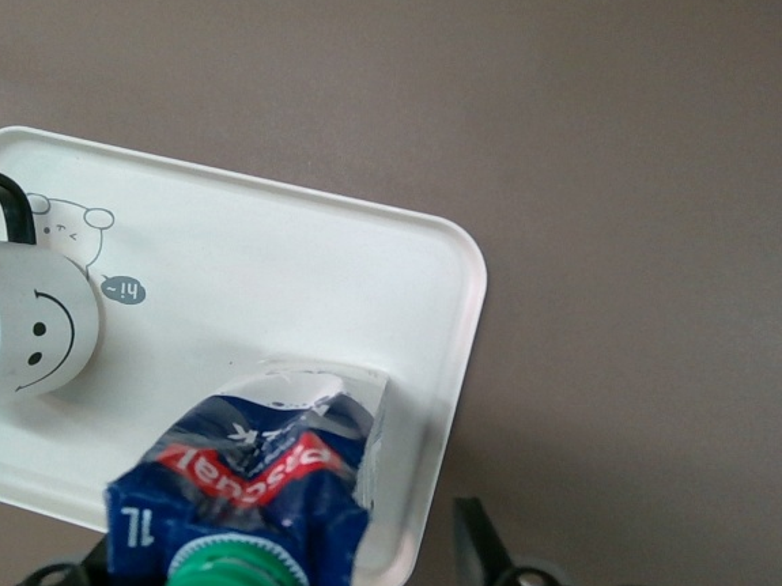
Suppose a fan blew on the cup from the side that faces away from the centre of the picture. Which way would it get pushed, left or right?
right
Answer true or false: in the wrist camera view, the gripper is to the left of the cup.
false
